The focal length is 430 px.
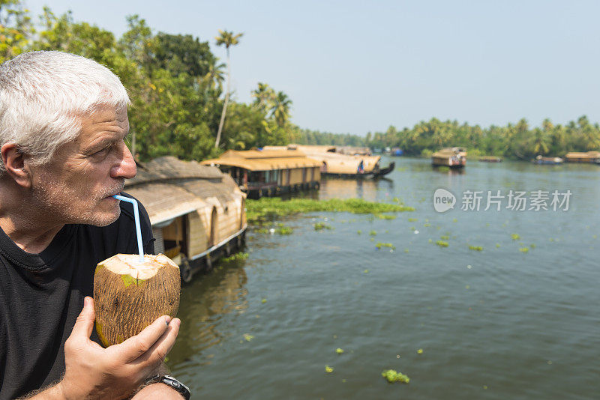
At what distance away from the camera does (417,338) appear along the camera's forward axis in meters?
10.1

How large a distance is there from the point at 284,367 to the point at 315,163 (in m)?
30.0

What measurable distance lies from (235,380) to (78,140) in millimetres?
8147

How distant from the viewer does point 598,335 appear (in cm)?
1046

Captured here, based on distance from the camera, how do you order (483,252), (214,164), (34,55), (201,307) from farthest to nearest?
(214,164)
(483,252)
(201,307)
(34,55)

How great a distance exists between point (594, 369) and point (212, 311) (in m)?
8.80

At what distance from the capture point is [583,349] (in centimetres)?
983

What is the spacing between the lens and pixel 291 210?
2584 centimetres

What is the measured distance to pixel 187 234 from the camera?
12.5 metres

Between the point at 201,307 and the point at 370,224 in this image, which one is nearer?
the point at 201,307

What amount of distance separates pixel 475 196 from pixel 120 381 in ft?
119

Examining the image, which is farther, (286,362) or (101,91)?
(286,362)

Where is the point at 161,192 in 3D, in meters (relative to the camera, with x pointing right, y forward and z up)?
(-3.81, 11.85, 0.22)

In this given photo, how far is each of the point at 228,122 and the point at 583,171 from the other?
5628 cm

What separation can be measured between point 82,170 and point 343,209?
2585cm

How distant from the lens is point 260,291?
12719 millimetres

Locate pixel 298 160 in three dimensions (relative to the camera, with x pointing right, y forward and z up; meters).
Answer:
(-0.10, 36.44, 3.33)

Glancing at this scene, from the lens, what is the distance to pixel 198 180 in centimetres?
1491

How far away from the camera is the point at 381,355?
931 centimetres

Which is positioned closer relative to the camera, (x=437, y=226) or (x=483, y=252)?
(x=483, y=252)

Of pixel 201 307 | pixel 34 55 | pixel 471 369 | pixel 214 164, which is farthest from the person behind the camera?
pixel 214 164

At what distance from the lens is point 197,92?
3322cm

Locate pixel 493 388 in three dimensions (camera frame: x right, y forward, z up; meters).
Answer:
(3.74, 8.34, -3.65)
